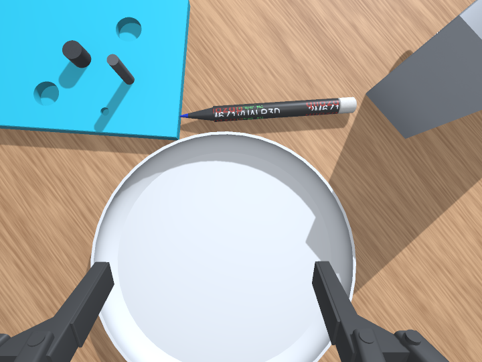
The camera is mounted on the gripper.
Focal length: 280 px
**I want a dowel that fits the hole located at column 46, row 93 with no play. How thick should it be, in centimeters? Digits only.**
1.8

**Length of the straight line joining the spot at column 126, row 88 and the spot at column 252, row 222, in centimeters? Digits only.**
13.0

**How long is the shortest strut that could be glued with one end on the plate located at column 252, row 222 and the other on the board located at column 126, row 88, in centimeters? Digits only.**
0.6

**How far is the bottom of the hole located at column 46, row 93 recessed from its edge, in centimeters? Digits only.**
0.8

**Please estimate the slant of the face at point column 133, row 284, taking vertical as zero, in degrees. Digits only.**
90

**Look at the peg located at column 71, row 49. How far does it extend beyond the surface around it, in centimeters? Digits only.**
1.3

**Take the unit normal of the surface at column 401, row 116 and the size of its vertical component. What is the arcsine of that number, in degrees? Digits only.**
0

